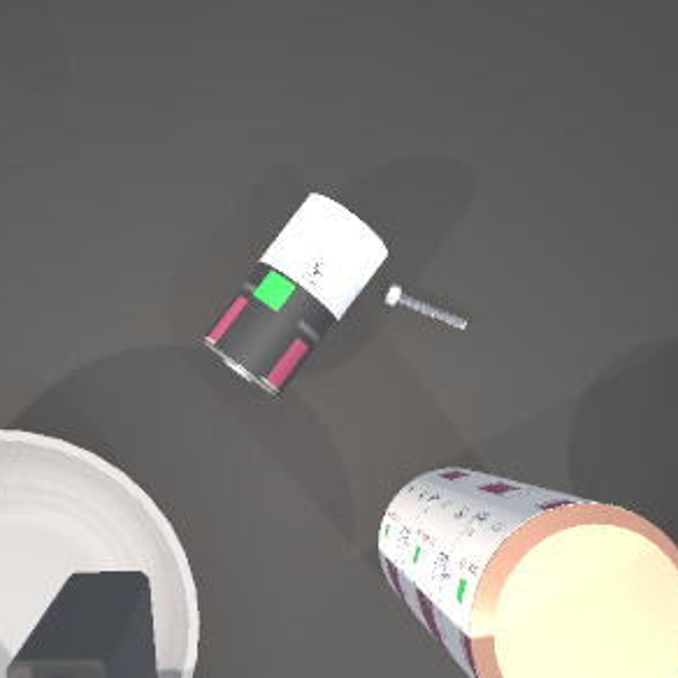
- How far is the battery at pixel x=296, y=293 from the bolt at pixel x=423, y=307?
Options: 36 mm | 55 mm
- 55 mm
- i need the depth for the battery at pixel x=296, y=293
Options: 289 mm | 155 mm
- 289 mm
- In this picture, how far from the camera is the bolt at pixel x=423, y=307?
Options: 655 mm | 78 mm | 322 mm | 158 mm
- 322 mm
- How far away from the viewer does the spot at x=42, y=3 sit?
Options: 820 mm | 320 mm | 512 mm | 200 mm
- 320 mm
